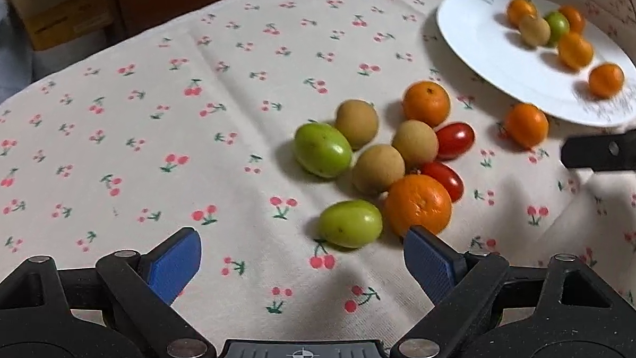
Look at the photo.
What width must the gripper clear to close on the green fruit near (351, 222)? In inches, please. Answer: 1.2
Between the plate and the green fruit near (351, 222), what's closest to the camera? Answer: green fruit
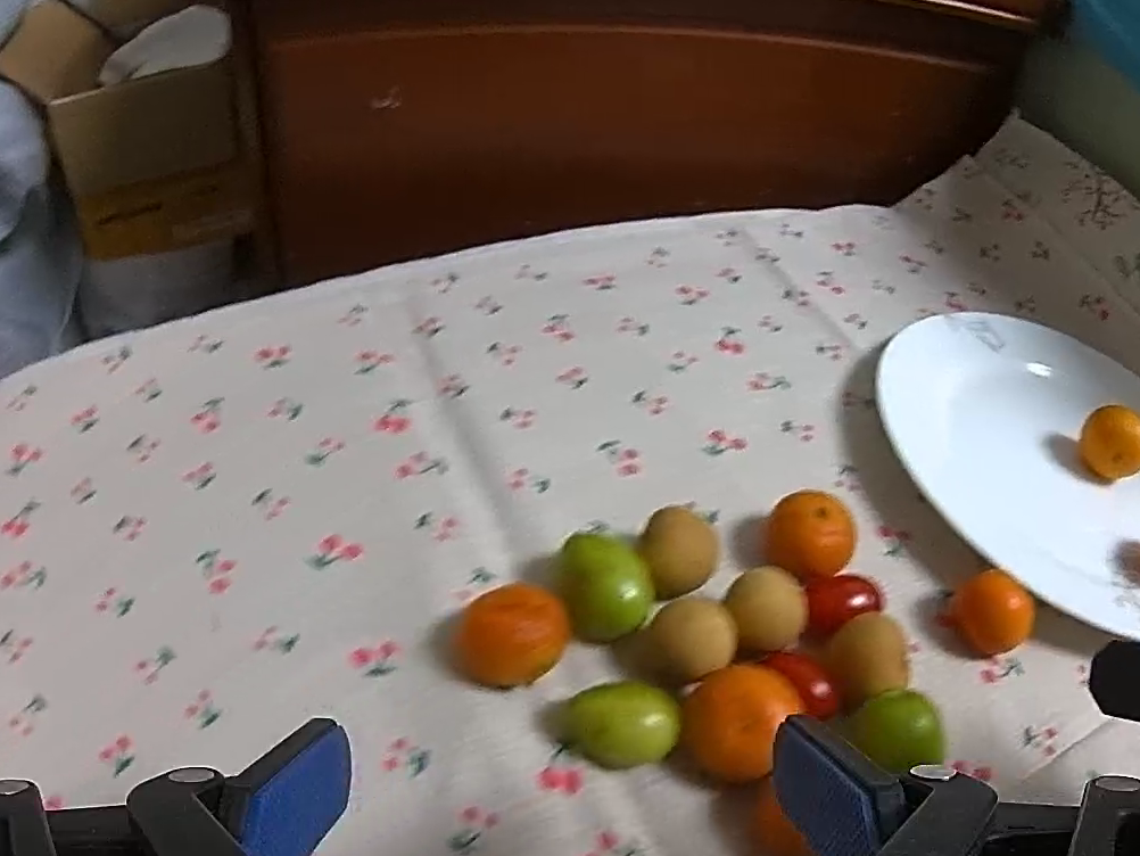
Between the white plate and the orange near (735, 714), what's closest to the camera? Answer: orange
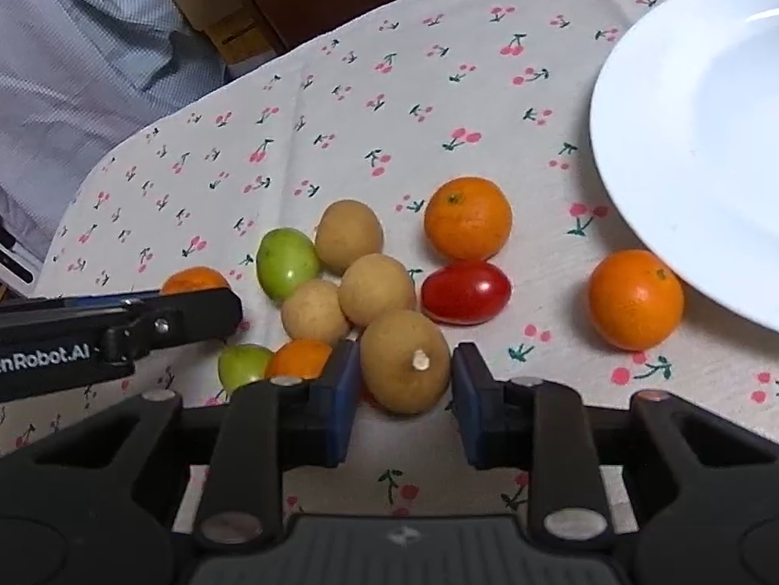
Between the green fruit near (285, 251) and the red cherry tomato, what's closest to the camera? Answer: red cherry tomato
